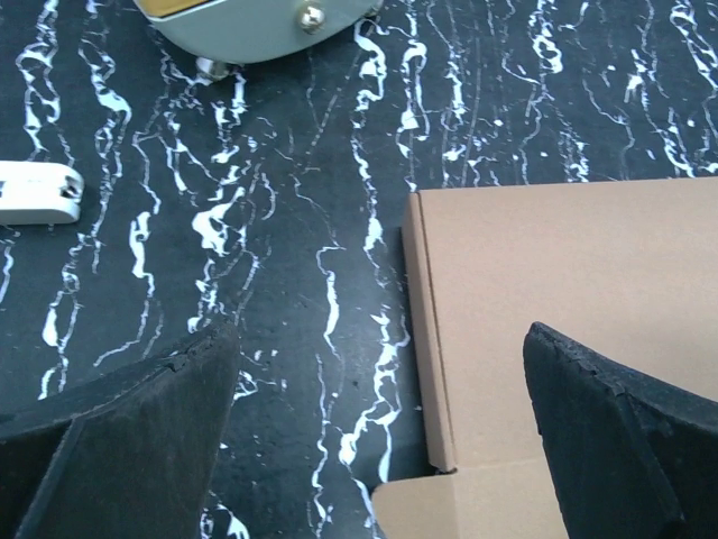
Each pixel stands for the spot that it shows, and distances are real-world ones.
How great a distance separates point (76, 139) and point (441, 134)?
0.296 m

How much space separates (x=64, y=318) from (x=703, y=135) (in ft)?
1.841

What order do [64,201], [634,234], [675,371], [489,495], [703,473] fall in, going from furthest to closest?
1. [64,201]
2. [634,234]
3. [675,371]
4. [489,495]
5. [703,473]

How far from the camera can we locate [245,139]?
0.405m

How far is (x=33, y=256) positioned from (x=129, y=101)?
0.144 meters

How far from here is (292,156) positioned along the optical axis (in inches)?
15.86

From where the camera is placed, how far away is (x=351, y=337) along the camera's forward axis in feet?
1.183

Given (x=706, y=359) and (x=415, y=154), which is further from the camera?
(x=415, y=154)

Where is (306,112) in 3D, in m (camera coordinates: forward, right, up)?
(0.416, -0.043, 0.133)

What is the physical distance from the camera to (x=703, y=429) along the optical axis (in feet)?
0.213

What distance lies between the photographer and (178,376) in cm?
10.8

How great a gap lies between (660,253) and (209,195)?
0.337 metres

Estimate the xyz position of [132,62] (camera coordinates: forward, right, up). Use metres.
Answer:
(0.421, -0.190, 0.175)

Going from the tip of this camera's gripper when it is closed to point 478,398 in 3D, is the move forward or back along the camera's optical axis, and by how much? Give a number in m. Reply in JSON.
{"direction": "forward", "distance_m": 0.143}

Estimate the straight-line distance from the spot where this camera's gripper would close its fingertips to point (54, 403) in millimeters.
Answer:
86

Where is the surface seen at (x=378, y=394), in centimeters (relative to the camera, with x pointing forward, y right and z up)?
(34.9, 1.5, -9.0)

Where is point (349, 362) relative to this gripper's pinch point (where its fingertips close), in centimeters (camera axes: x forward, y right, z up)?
(20.6, -1.3, -4.8)

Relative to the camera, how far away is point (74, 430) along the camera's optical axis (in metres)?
0.074

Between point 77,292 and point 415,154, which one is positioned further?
point 415,154

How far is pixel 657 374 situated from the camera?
30.1cm

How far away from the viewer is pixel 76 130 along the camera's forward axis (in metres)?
0.399

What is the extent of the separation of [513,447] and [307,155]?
0.882 feet

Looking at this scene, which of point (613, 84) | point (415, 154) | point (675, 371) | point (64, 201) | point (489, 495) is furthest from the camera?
point (613, 84)

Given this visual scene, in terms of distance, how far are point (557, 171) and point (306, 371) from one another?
0.269 m

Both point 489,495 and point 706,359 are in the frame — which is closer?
point 489,495

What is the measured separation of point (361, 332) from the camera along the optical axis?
0.362 m

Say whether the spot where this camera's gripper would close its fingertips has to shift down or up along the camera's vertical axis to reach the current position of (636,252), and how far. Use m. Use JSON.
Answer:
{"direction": "up", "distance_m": 0.031}
